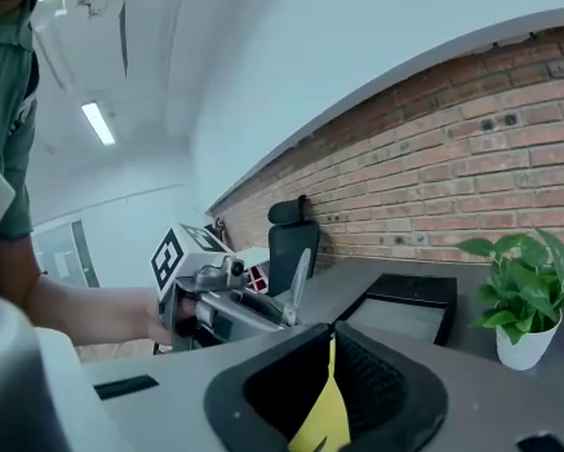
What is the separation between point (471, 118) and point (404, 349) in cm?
64.6

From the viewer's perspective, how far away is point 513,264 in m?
0.161

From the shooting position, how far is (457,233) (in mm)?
455

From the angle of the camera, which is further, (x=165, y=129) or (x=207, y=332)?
(x=165, y=129)

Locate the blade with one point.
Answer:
[297,278]

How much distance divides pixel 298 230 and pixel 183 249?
90.2 centimetres

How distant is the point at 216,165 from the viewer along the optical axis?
2245 millimetres

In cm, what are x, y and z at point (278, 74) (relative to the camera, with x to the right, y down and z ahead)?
(-5.7, -76.3, 85.6)

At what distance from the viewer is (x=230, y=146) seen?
5.486 feet

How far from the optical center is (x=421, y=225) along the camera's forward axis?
56.6 centimetres

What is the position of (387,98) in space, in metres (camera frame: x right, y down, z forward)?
(0.351, -0.461, 0.546)

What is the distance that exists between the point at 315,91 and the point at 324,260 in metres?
0.880

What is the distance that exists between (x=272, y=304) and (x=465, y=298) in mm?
457

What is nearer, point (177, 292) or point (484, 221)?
point (177, 292)

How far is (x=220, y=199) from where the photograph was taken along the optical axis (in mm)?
2632

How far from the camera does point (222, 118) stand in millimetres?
1724

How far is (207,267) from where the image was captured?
21.5 cm

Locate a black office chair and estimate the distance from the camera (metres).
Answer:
(292,233), 1.125 metres

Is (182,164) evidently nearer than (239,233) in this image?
No
